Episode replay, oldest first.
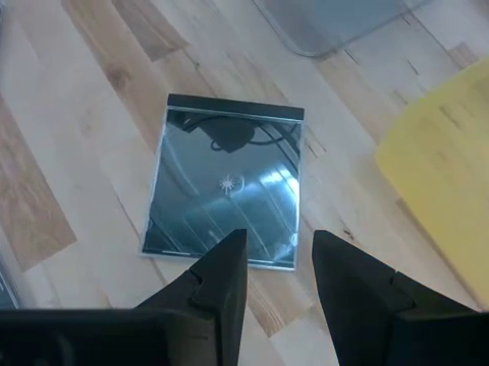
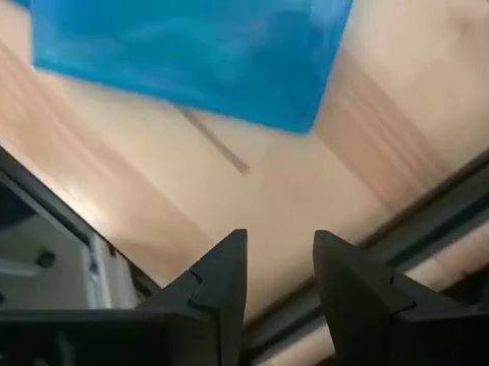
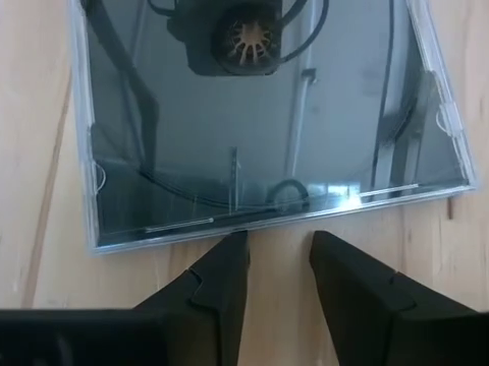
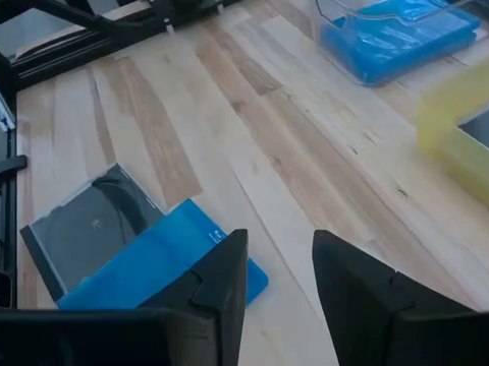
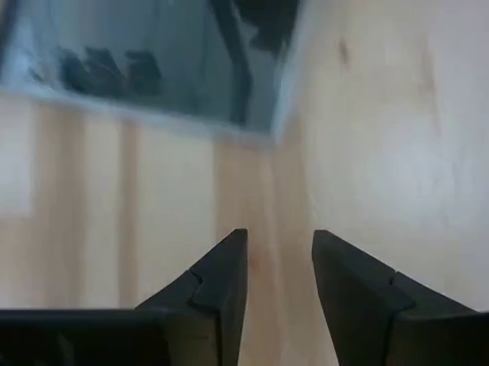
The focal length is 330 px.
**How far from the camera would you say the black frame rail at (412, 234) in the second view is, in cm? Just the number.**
16.6

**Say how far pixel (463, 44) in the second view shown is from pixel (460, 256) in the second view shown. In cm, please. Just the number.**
10.9

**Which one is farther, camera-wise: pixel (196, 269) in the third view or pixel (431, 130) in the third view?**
pixel (431, 130) in the third view

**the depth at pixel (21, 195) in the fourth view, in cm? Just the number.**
45.3

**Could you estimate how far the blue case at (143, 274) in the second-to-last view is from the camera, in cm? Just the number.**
34.2

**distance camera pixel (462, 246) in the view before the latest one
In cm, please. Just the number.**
30.7

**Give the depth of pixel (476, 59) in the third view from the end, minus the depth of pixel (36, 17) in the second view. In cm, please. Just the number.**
-6.1

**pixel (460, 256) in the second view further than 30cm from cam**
No.

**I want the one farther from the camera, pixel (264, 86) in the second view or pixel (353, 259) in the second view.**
pixel (264, 86) in the second view

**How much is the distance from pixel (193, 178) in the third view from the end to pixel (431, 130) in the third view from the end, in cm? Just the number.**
7.4

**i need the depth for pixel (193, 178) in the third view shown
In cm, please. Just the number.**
10.2

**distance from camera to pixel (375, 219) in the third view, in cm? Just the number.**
9.6

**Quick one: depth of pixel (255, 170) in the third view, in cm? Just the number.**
10.1

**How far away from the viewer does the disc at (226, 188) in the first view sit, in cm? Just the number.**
28.5

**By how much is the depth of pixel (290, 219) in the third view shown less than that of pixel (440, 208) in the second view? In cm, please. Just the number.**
6.3

